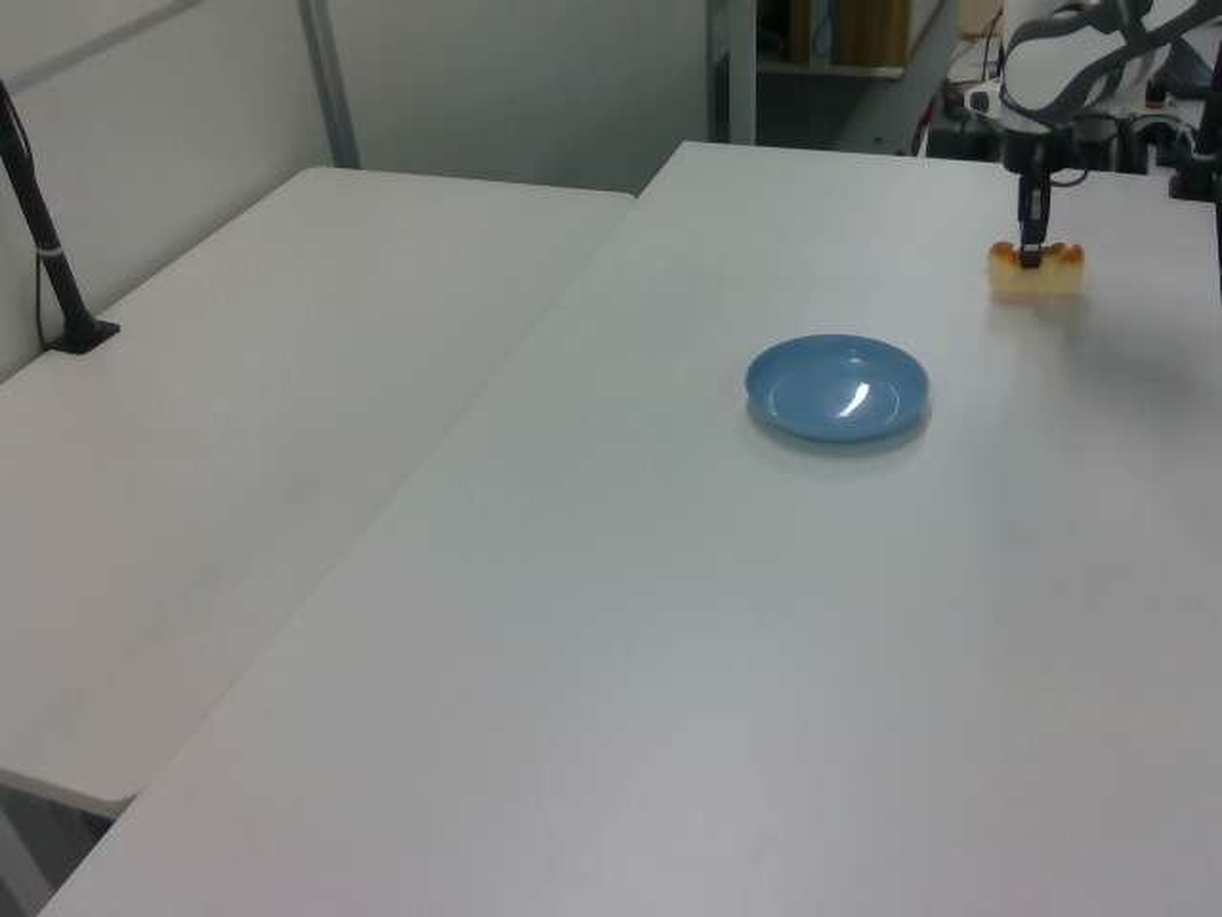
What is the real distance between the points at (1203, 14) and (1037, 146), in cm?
30.4
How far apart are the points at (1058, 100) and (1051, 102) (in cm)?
0.7
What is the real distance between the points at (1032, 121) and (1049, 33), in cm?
16.9
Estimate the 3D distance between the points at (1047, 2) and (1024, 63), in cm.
11.5
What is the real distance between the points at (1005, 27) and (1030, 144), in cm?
12.9
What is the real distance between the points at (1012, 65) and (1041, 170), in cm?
19.4
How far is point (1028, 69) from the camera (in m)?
1.131
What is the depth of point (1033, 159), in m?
1.302
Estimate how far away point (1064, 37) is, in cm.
109.8
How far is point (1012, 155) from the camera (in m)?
1.315
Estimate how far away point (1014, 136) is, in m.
1.306
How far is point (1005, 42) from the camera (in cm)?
125.1
